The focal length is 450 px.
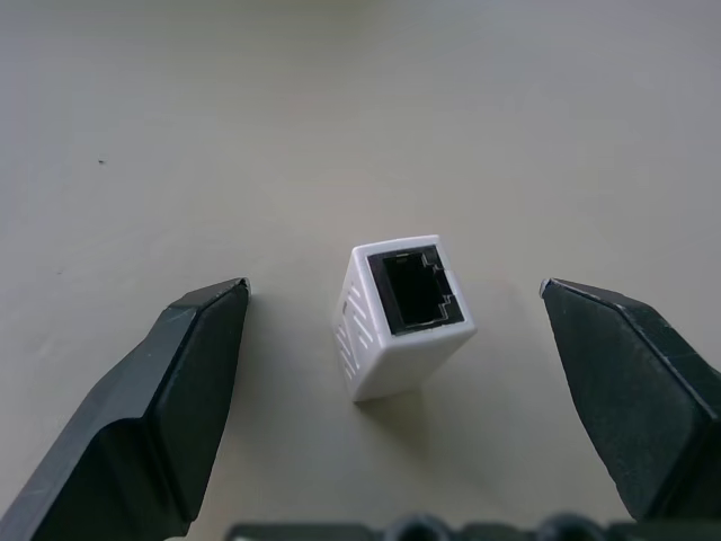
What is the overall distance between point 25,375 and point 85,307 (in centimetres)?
1.7

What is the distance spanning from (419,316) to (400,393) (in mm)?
25

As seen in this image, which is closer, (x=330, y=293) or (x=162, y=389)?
(x=162, y=389)

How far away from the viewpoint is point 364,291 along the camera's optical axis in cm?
8.2

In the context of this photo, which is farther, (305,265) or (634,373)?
(305,265)

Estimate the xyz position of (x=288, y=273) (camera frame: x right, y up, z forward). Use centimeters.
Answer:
(-1.8, 0.0, 11.0)

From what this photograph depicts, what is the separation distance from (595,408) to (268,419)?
2.56 inches

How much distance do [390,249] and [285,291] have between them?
0.108 ft

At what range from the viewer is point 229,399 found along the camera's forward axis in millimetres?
82

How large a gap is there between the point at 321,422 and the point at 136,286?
52 millimetres

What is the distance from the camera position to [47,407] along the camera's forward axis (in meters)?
0.088

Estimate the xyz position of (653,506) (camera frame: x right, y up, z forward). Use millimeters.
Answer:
(45, -36, 66)

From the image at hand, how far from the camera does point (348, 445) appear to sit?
95 mm

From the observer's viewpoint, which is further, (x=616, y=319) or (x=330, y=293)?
(x=330, y=293)

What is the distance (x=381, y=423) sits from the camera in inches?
3.86

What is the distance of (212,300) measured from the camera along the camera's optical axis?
82mm

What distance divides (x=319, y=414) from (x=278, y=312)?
0.083ft

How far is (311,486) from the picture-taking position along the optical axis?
90 mm

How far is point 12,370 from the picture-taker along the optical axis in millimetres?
90

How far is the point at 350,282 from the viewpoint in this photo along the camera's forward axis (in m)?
0.090

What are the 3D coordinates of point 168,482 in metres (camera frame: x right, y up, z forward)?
(-0.028, -0.031, 0.064)
